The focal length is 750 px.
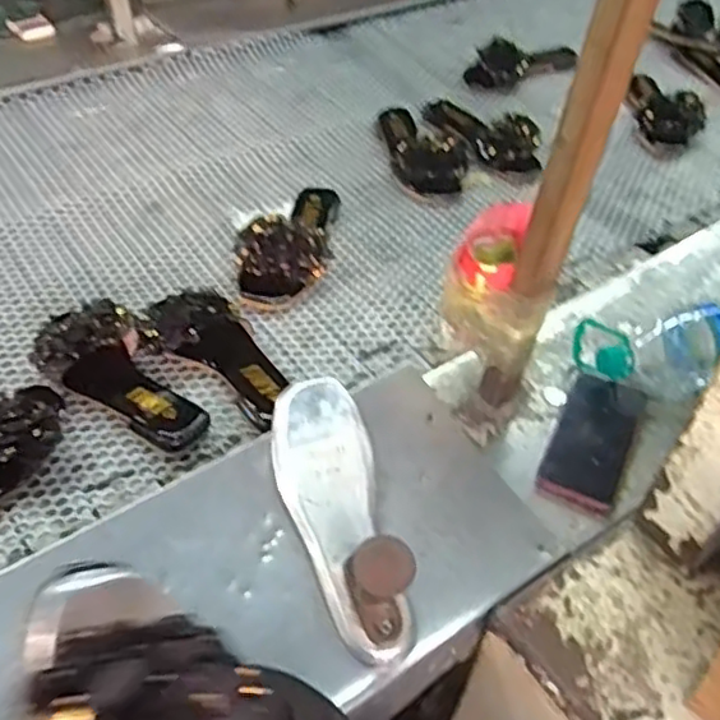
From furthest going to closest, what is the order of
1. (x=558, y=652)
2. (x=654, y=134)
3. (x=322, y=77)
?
1. (x=322, y=77)
2. (x=654, y=134)
3. (x=558, y=652)

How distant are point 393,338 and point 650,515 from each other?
0.357 meters

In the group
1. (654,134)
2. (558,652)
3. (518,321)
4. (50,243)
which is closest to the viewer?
(558,652)

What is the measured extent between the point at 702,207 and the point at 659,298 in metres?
0.298

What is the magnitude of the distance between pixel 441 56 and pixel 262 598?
1.286m

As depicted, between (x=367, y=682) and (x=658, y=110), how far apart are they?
1024 mm

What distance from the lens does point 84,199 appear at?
1.036m

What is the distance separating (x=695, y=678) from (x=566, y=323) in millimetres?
414

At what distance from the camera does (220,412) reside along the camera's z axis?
31.50 inches

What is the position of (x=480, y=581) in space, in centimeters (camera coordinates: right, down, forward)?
(10.4, 19.1, 64.9)

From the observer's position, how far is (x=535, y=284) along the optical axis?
0.657 m

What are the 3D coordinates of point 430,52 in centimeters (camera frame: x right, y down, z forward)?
(14.8, -64.0, 157.4)

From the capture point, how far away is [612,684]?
1.915 feet

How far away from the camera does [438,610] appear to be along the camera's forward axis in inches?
24.65

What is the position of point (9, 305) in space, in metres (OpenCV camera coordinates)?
(-0.416, -0.064, 0.897)

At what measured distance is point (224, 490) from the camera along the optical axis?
0.676 m

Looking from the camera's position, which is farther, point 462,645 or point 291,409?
point 291,409

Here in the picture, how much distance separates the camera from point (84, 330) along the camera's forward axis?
0.790 metres

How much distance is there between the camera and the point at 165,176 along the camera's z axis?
1086 millimetres

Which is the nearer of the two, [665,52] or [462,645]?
[462,645]

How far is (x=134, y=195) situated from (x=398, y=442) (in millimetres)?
568

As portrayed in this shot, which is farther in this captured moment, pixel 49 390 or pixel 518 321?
pixel 49 390

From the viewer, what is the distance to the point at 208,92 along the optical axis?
4.157ft
